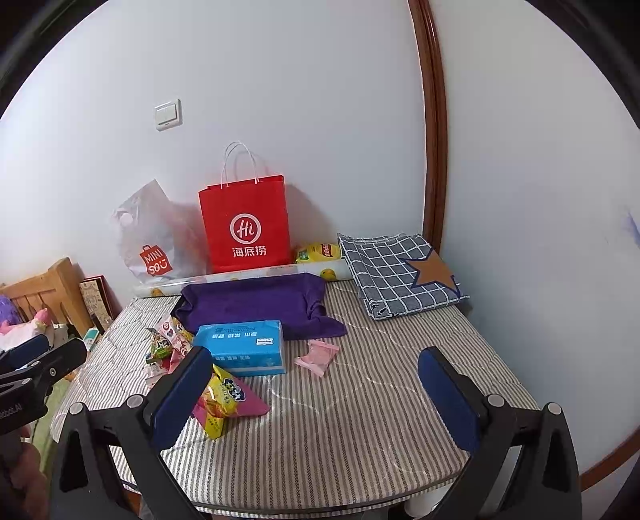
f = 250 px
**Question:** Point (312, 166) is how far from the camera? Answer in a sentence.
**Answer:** Measured from the camera, point (312, 166) is 66.0 cm away.

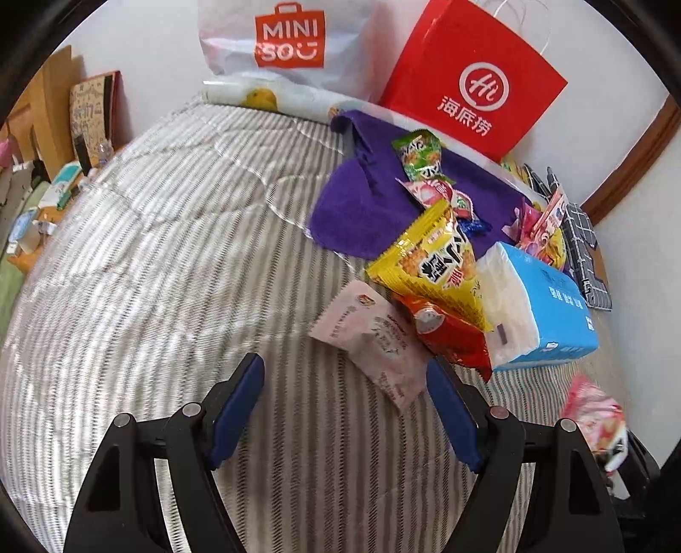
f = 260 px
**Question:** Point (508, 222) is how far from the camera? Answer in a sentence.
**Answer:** Measured from the camera, point (508, 222) is 32.5 cm away.

